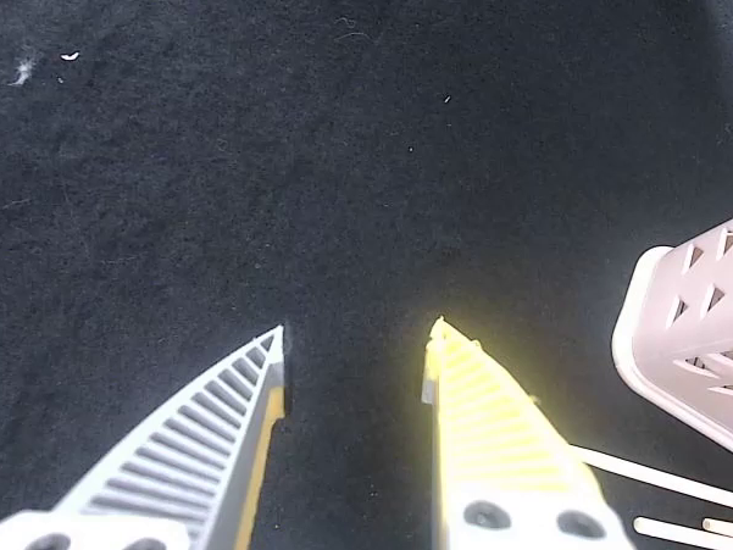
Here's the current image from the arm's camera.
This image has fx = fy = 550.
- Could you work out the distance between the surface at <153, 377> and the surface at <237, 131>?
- 98 mm.
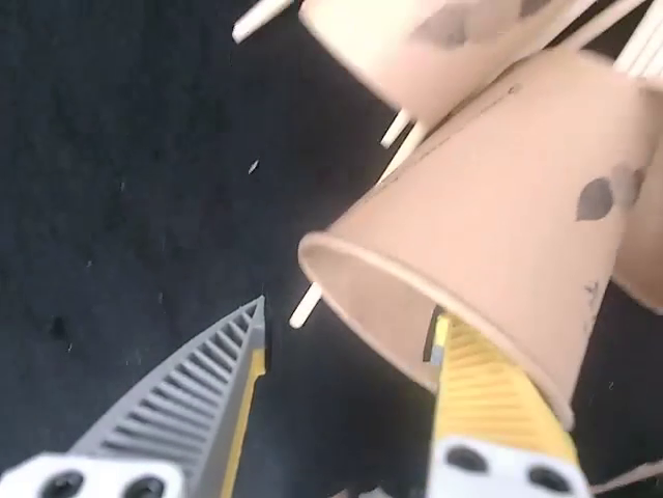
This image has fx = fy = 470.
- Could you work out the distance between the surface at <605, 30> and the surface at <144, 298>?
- 200 mm.
